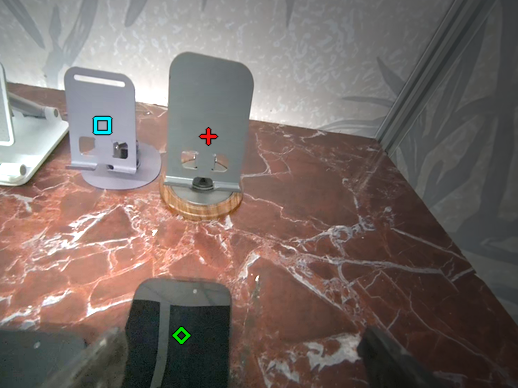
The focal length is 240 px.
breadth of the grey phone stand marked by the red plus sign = 7 cm.
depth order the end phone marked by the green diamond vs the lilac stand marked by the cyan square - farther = The lilac stand.
